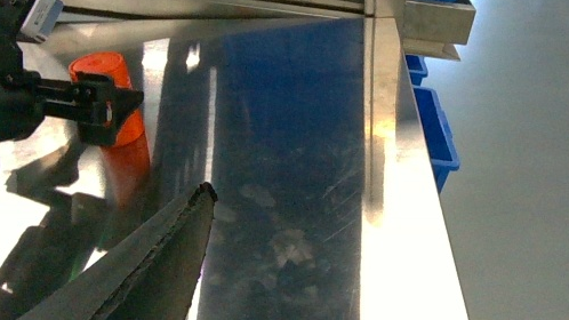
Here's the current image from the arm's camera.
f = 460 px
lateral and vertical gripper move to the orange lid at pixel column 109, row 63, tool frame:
0.242 metres left; 0.118 metres down
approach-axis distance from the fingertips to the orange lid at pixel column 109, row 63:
0.301 metres
